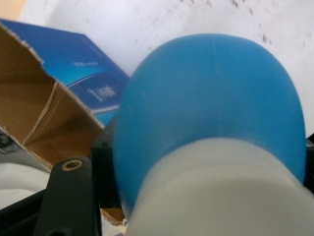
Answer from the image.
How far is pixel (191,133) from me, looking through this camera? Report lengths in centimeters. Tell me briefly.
Roughly 7.6 centimeters from the viewpoint.

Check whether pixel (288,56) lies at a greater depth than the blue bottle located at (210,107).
Yes.

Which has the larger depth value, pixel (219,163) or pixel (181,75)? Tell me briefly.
Pixel (181,75) is more distant.

